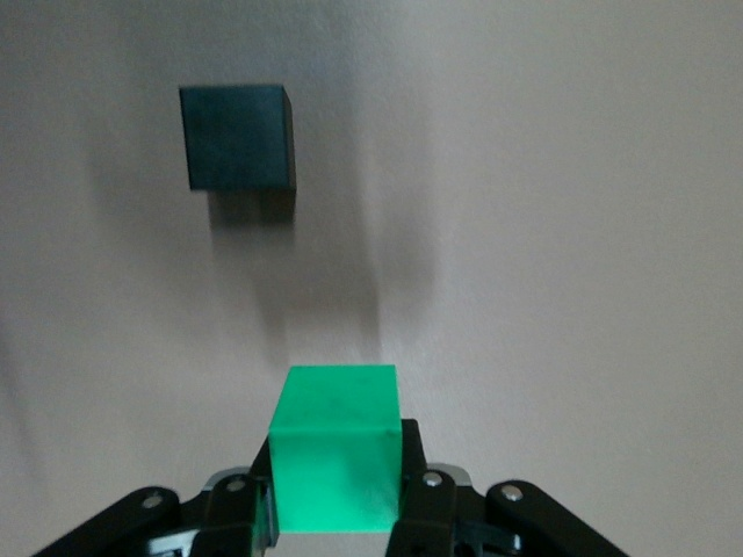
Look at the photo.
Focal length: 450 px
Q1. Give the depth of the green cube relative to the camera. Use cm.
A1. Roughly 12.0cm.

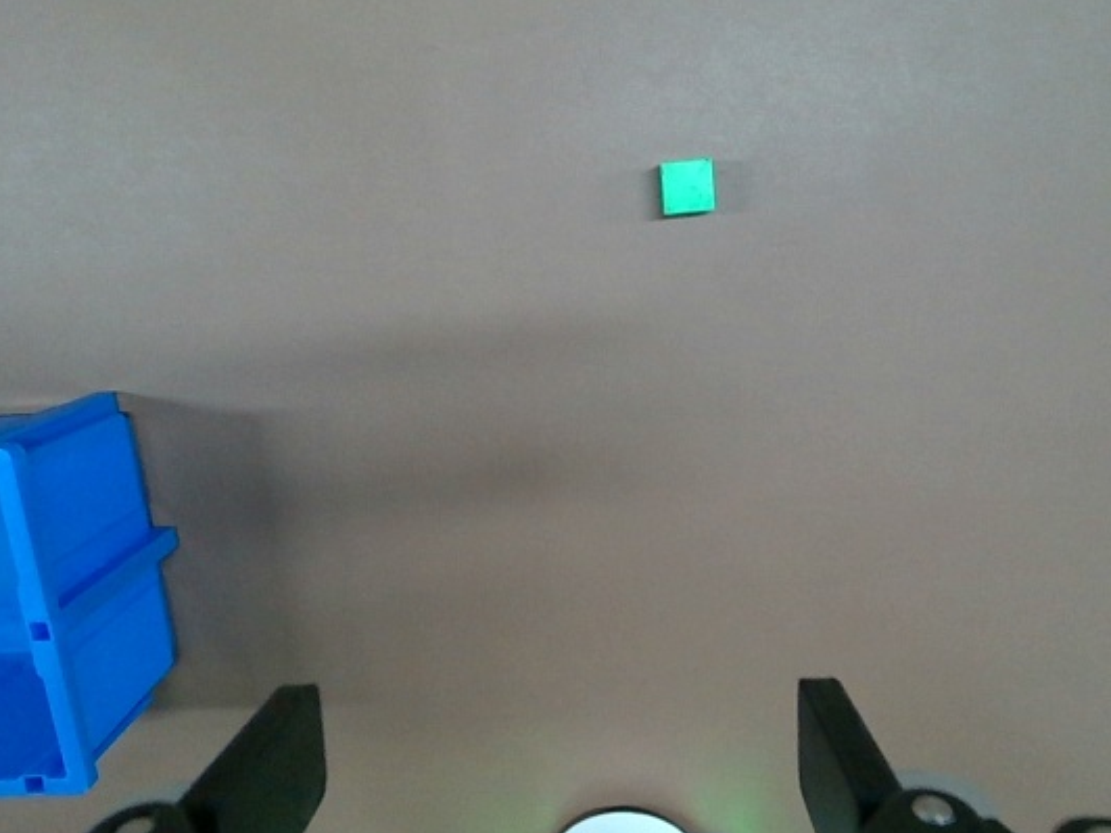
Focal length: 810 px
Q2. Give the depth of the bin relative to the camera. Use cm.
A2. Roughly 51.6cm.

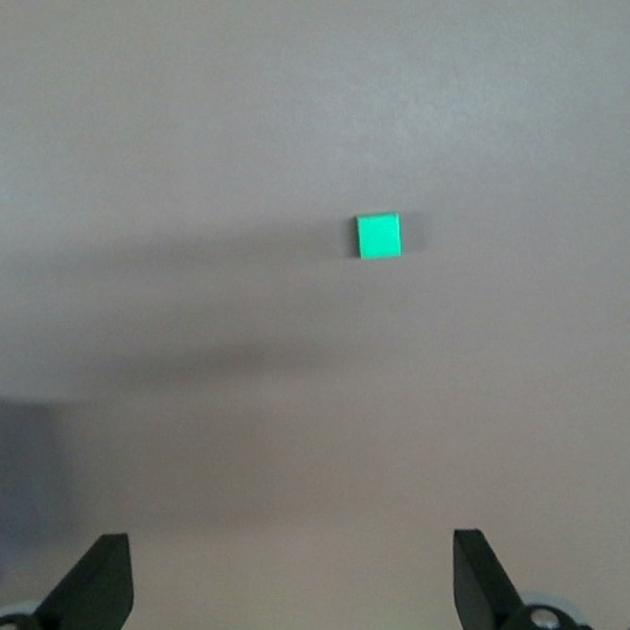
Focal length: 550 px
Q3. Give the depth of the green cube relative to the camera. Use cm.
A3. Roughly 47.4cm.

